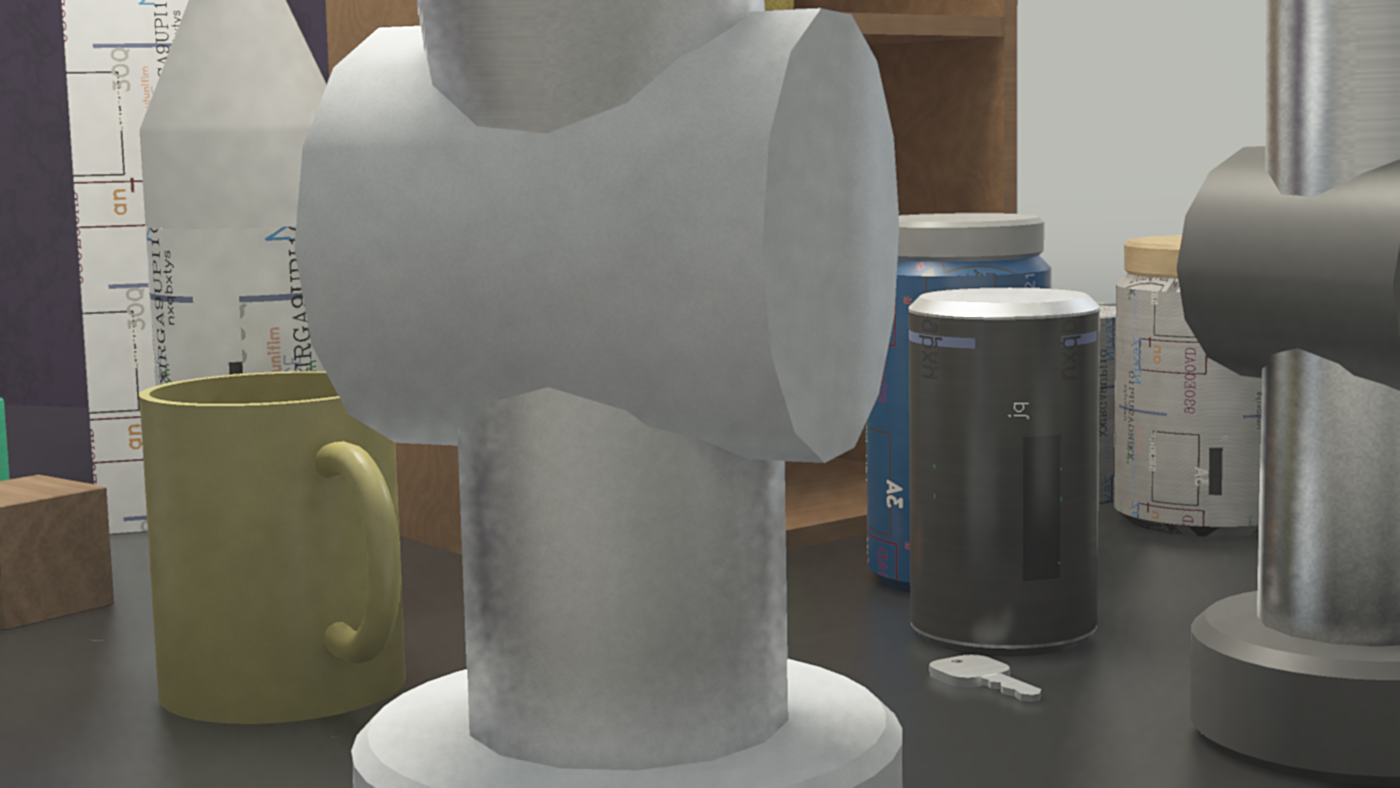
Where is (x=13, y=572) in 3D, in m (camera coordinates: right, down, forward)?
(-0.259, 0.067, 0.717)

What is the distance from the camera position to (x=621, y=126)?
16.18 inches

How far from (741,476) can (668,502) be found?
2.1 cm

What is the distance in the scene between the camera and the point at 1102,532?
845 mm

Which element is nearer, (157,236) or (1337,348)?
(1337,348)

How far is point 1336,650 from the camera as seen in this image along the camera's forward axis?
527mm

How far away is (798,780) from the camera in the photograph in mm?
432

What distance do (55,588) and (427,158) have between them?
1.248 ft

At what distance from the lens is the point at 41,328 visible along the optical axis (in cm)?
416.3

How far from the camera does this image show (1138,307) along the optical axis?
83.3cm

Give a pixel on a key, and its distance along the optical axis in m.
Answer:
[982, 676], 0.619 m

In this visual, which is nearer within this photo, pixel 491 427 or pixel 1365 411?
pixel 491 427

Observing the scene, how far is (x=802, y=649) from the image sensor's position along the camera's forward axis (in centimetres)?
66.7

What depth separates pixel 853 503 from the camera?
34.51 inches

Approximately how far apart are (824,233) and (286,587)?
0.798 feet

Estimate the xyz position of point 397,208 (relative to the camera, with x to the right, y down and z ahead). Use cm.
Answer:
(-6.8, -4.2, 42.7)

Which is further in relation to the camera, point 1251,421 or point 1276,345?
point 1251,421

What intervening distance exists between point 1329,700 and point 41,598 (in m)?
0.47
